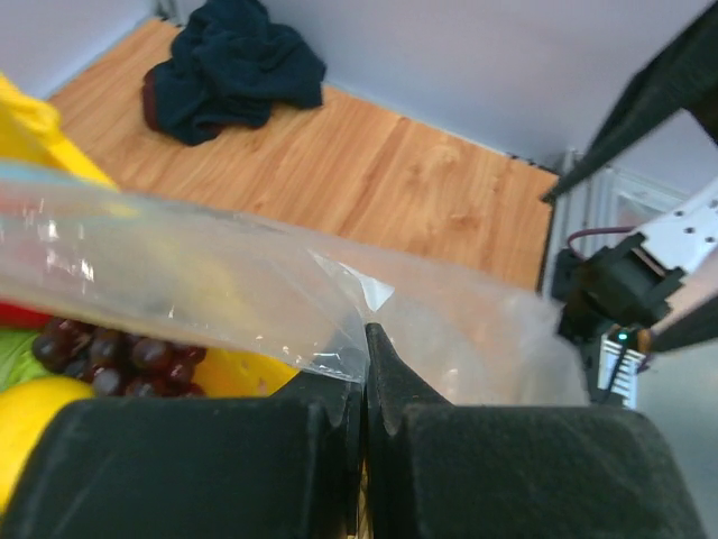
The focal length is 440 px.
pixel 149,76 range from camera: 59 cm
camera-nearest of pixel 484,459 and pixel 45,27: pixel 484,459
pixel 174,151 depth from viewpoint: 59 cm
